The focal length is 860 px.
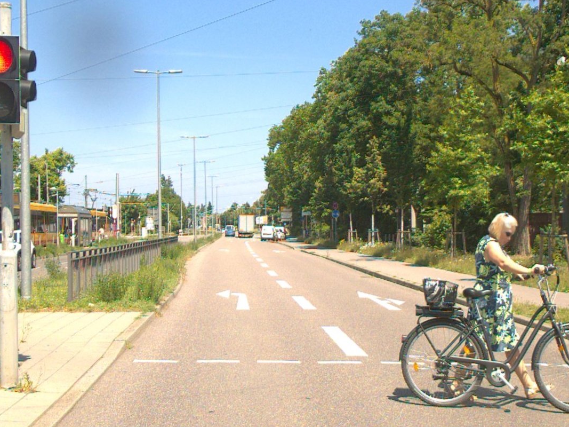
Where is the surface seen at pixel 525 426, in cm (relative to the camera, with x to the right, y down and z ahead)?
(190, 161, 686)

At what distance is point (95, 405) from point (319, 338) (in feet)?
17.4

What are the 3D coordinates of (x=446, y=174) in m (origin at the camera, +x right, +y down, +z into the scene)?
(5.85, -1.35, 31.36)

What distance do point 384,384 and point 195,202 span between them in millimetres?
63102

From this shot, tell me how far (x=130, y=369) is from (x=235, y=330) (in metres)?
3.71

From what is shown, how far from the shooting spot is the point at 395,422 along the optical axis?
7502mm

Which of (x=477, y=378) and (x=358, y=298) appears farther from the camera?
(x=358, y=298)

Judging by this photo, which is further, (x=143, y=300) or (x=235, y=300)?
(x=235, y=300)

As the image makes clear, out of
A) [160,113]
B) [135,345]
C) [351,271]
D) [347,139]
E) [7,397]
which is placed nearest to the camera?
[7,397]

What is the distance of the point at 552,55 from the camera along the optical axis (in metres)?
37.0

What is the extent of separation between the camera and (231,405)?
24.6 feet

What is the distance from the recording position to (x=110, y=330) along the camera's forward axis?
11.7 m

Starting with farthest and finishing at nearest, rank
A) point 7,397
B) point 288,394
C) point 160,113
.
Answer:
point 160,113
point 288,394
point 7,397

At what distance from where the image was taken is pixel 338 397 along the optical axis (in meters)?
7.74

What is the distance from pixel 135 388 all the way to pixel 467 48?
2664 cm

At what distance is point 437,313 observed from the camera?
7.58 meters

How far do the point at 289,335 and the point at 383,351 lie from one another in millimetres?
1858

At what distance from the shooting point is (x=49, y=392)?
7.65 m

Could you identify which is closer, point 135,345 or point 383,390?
point 383,390

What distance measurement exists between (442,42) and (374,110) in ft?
78.3

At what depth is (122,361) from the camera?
974cm

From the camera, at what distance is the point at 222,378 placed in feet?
28.8

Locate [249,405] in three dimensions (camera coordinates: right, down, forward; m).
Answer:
(-0.31, 1.59, 7.43)
